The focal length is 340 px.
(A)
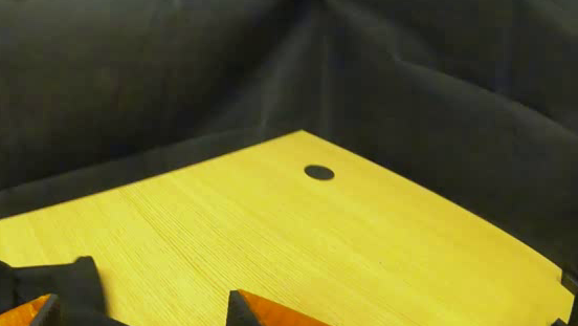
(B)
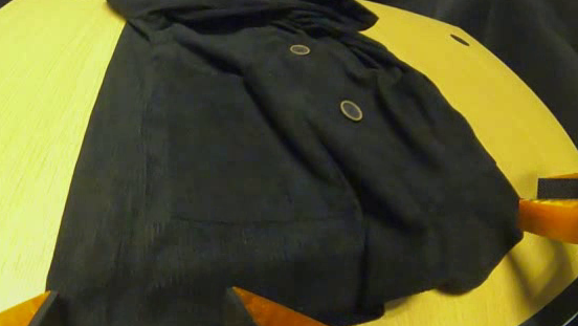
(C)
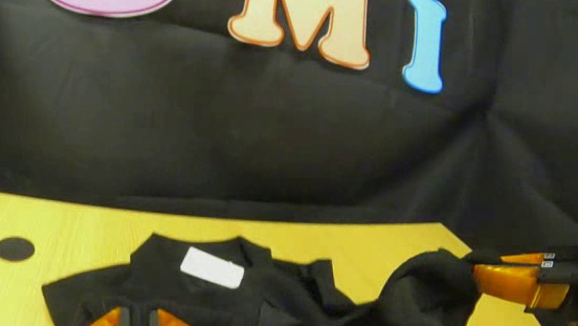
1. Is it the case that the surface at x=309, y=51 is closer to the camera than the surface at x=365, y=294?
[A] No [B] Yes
A
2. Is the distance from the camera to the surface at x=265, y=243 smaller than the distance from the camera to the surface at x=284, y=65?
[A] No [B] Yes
B
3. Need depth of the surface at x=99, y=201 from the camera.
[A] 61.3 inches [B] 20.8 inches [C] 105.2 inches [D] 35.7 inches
B
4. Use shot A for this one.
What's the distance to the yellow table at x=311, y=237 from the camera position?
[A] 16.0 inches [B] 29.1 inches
A
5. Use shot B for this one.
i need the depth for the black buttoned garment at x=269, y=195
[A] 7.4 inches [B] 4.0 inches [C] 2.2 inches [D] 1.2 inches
A
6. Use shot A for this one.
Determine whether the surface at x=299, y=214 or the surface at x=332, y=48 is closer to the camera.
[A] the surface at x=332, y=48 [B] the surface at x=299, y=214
B
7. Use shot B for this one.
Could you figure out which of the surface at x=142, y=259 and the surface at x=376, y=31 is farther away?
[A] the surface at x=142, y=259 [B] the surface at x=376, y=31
B
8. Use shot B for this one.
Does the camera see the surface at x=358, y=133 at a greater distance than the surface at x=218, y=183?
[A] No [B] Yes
B
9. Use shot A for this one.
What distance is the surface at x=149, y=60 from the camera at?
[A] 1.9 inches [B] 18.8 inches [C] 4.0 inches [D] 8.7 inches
B
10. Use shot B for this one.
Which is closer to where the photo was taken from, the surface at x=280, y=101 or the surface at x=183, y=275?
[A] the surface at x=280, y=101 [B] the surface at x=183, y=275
B
